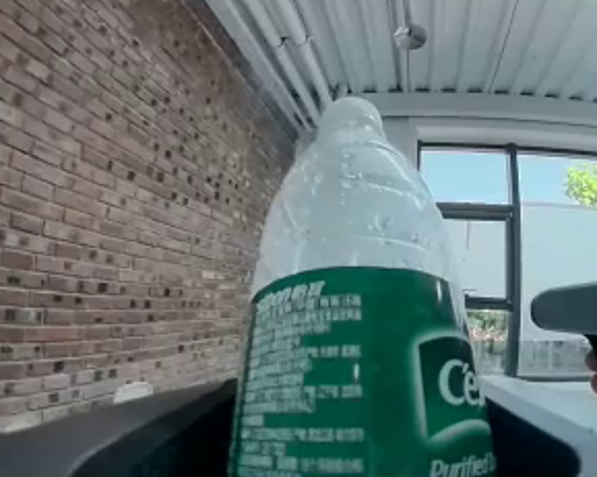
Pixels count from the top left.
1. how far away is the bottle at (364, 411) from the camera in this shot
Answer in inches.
2.4 inches from the camera.
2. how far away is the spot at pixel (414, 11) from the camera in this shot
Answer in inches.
64.5 inches from the camera.
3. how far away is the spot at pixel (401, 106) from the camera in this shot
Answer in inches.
100.0 inches from the camera.
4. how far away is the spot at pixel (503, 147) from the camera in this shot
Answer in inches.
99.1 inches from the camera.
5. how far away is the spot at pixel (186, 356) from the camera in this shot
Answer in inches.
64.5 inches from the camera.
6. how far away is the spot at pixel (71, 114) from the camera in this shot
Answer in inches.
38.2 inches from the camera.
